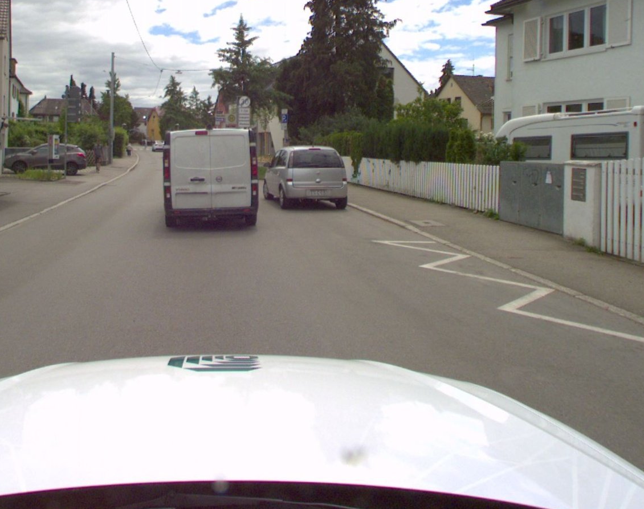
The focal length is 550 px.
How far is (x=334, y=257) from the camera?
8083 millimetres

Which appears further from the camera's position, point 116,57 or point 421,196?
point 116,57

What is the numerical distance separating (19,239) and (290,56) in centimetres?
2790

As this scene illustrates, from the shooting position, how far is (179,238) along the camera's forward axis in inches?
366

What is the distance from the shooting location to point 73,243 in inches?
342

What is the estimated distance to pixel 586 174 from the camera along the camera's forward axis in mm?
9657

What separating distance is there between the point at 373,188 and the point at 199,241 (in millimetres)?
11778

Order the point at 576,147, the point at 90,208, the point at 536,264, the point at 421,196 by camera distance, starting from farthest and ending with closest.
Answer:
the point at 421,196
the point at 576,147
the point at 90,208
the point at 536,264

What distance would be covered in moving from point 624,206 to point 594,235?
2.60ft

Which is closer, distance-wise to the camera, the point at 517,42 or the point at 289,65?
the point at 517,42

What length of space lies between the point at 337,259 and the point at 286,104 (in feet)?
74.9

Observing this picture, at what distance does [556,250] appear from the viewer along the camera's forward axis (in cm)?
946

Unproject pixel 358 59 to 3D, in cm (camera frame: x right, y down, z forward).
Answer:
(202, -1098, 3144)

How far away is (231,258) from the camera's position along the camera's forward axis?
7749 mm

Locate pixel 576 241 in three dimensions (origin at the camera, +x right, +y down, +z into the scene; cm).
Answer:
(393, -31, 1008)

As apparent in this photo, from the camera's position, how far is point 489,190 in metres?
13.0

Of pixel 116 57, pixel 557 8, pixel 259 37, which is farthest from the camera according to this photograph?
pixel 116 57

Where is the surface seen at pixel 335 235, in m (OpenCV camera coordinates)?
(0.15, -0.36, 10.08)

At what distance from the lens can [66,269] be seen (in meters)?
6.79

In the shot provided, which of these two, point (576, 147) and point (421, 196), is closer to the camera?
point (576, 147)

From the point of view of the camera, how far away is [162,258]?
25.5 feet

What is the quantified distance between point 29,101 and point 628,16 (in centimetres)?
6959

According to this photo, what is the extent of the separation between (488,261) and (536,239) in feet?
7.22
